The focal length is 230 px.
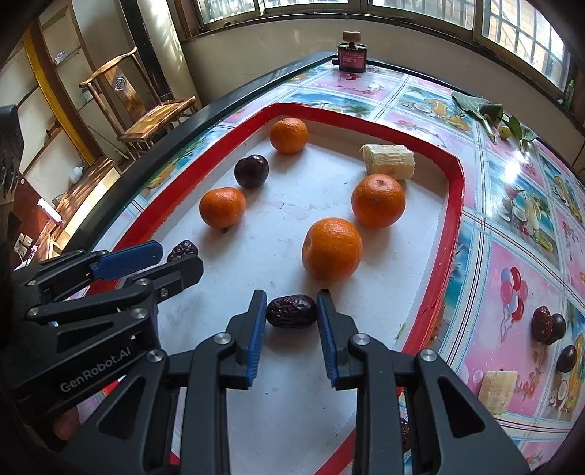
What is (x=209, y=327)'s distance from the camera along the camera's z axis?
13.0 cm

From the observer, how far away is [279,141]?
0.19 meters

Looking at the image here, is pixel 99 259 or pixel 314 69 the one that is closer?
pixel 99 259

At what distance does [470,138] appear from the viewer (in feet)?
0.67

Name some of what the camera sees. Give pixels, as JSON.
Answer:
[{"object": "counter", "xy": [512, 227]}]

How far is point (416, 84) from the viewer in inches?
11.64

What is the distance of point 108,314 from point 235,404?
8.6 cm

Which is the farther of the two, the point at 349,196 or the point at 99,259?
the point at 349,196

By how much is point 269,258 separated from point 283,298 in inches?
1.55

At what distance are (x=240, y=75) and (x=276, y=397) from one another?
1.73 m

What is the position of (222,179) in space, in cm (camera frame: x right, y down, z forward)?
(-6.3, -5.7, 19.9)

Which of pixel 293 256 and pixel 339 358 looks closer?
pixel 339 358

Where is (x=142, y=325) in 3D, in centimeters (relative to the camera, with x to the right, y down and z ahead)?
(-5.1, 2.9, 6.2)

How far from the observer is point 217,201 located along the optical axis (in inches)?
5.78

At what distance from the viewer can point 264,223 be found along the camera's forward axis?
165mm

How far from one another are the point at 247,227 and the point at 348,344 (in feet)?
0.38

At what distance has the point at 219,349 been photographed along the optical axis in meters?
0.07

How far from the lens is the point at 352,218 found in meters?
0.16
